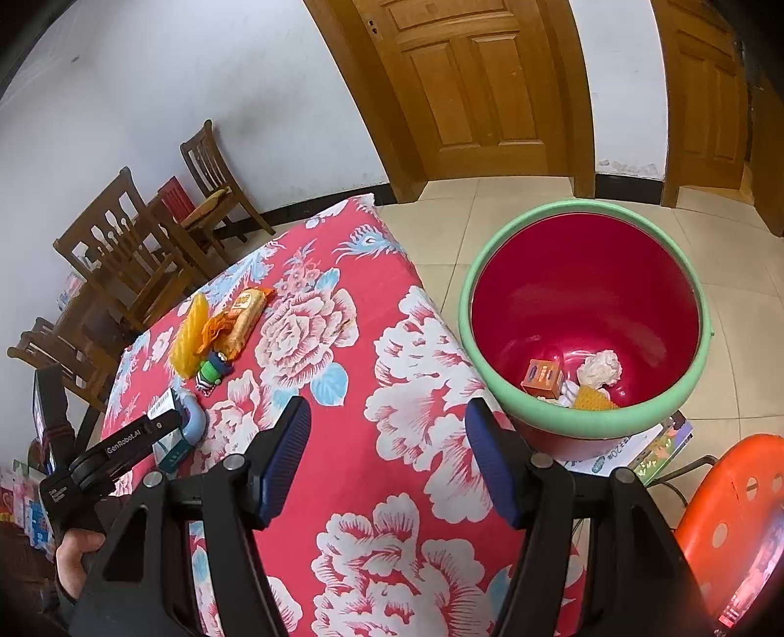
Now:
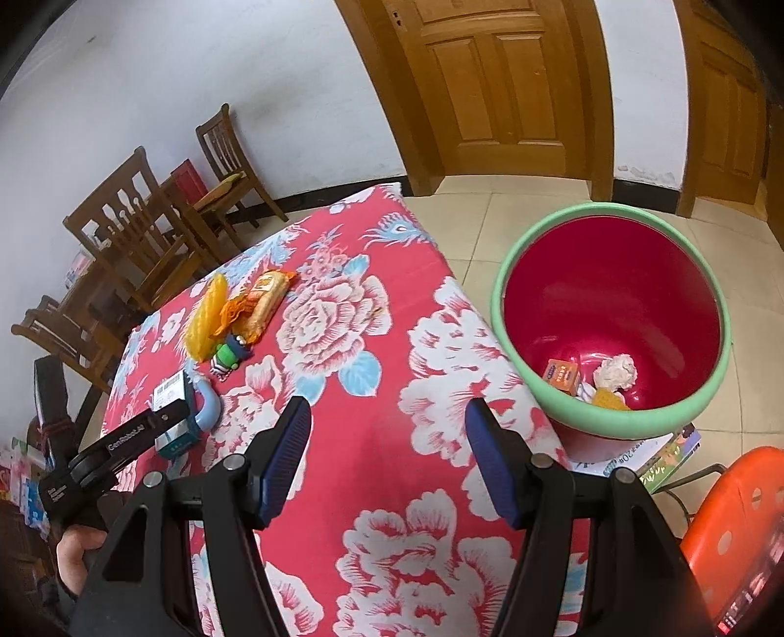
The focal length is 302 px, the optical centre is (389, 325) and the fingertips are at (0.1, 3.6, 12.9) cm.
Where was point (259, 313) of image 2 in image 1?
[238, 330]
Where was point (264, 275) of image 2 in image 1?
[243, 293]
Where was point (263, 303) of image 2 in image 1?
[242, 320]
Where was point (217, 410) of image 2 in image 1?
[202, 424]
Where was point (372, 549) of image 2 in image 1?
[342, 550]
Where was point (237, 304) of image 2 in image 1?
[217, 322]
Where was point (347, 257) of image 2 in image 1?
[319, 271]
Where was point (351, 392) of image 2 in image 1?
[321, 402]
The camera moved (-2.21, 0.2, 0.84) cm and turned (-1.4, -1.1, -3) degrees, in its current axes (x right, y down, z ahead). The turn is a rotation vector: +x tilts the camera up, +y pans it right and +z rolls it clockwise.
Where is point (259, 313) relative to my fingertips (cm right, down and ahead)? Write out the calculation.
Match in image 1: (238, 330)
Lens distortion: too large to triangulate
Estimated depth ≈ 27.9 cm
Right of the camera ≈ -12.9 cm
Down from the camera ≈ -1.1 cm
Offset = (right, down, depth) - fingertips = (-12.9, -1.1, 27.9) - (0.1, 3.6, 12.9) = (-13.0, -4.7, 15.0) cm
Between the fingers? no
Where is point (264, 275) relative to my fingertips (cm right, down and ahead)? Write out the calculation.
Match in image 1: (243, 293)
Lens distortion: too large to triangulate
Estimated depth ≈ 31.4 cm
Right of the camera ≈ -13.9 cm
Down from the camera ≈ -5.5 cm
Offset = (right, down, depth) - fingertips = (-13.9, -5.5, 31.4) - (0.1, 3.6, 12.9) = (-14.0, -9.1, 18.5) cm
Between the fingers? no
